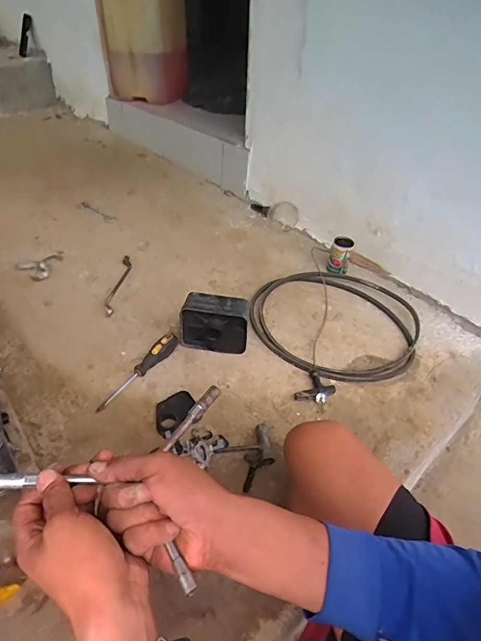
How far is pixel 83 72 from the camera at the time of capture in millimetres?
1783

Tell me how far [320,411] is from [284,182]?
0.73 m

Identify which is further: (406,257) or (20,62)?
(20,62)

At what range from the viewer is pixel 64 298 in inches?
36.53

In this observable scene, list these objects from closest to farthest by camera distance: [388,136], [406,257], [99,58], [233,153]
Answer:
1. [388,136]
2. [406,257]
3. [233,153]
4. [99,58]

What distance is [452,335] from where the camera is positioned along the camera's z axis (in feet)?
3.21

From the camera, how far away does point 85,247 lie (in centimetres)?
106.9

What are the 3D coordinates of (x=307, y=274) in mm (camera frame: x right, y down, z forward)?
(170, -118, 1053)

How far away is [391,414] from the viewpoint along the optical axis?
0.77 meters

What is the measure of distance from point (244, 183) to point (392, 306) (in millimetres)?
624

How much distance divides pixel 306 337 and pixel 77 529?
0.67 metres

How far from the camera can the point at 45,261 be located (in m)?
0.99

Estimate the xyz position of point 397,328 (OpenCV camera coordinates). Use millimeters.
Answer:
(364, 19, 952)

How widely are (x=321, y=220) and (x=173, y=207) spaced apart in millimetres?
450

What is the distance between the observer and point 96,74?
1687 mm

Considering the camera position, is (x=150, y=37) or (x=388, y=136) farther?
(x=150, y=37)

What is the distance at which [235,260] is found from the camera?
1090 millimetres

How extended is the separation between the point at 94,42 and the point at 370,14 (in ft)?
4.38

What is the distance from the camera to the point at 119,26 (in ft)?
4.78

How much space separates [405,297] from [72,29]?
5.650 ft

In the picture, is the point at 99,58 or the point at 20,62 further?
the point at 20,62

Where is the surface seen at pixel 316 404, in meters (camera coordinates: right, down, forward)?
(0.141, 0.155, 0.761)

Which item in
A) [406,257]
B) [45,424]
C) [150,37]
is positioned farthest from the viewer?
[150,37]
